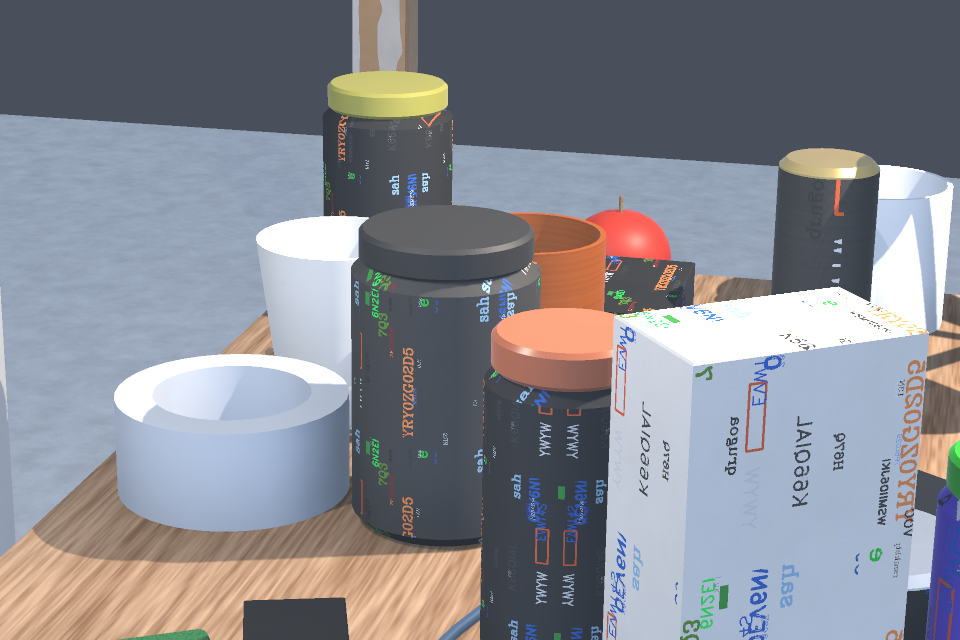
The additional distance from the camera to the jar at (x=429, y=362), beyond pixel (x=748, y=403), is 229 mm.
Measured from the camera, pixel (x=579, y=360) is 764 mm away.
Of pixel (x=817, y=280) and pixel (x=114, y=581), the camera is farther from pixel (x=817, y=280).
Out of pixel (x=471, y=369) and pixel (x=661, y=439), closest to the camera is pixel (x=661, y=439).
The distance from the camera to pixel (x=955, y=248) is 4830 mm.
